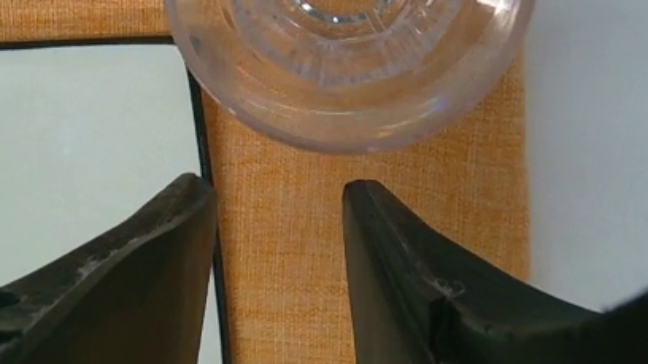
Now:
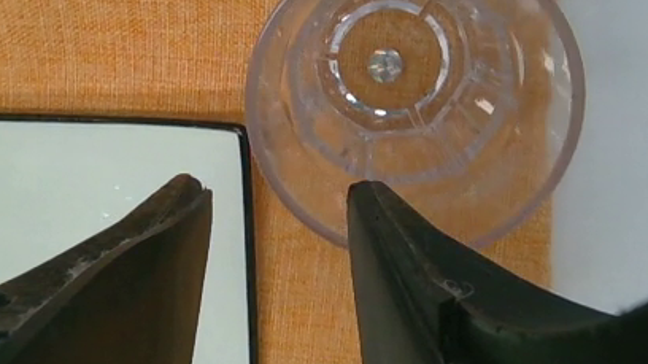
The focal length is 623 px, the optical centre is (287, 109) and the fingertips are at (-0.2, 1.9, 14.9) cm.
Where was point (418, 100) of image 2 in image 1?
[376, 4]
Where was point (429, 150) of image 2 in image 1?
[388, 51]
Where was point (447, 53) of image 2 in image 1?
out of view
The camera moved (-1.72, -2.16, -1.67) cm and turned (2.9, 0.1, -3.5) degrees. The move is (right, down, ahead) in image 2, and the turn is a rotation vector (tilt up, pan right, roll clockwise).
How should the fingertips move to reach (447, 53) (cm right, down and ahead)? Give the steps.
Same point in image 1: out of view, so can't triangulate
Depth by eye ≈ 20.4 cm
Right of the camera = (x - centre x) * depth / focal length = (447 - 287) * 20.4 / 623 = 5.2 cm
Down from the camera = (y - centre y) * depth / focal length = (53 - 109) * 20.4 / 623 = -1.8 cm
Offset = (right, down, depth) - fingertips = (5.2, -1.8, 20.4) - (-0.2, 1.9, 14.9) = (5.4, -3.7, 5.5) cm
Between the fingers? no
